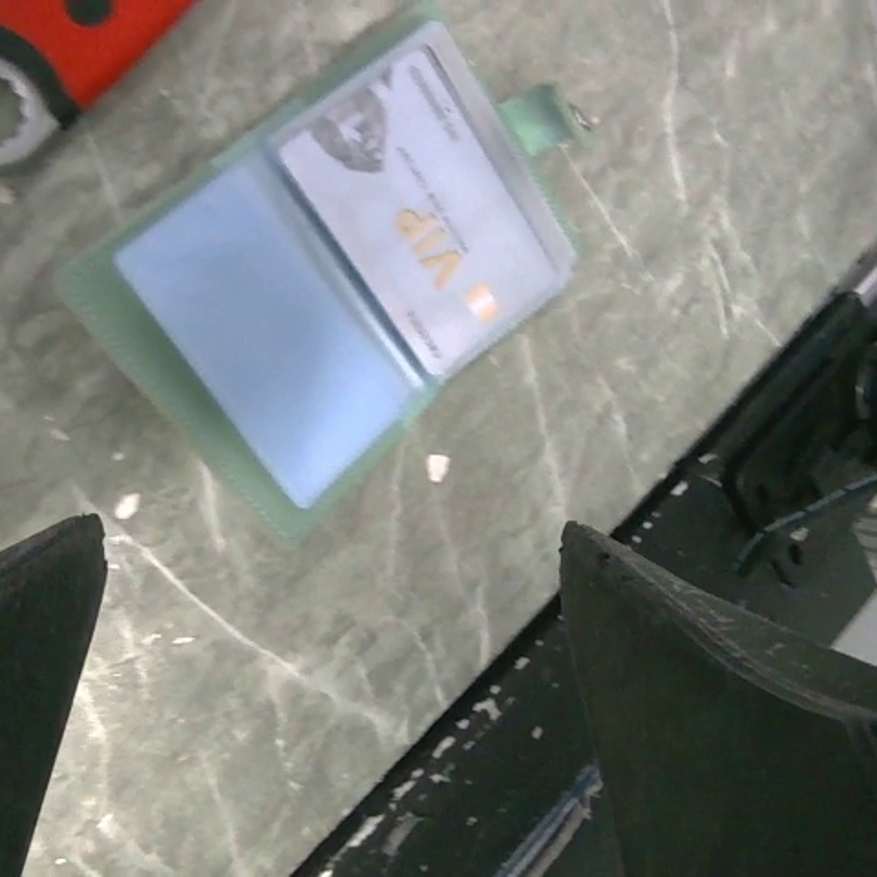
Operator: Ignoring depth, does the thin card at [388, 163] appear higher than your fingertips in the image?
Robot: yes
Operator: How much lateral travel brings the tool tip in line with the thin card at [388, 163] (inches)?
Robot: 0.5 right
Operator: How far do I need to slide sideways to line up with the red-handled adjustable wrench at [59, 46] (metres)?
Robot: 0.076 left
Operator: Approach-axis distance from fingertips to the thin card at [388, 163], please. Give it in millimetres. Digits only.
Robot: 137
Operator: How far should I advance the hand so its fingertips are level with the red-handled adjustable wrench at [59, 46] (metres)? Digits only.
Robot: 0.132
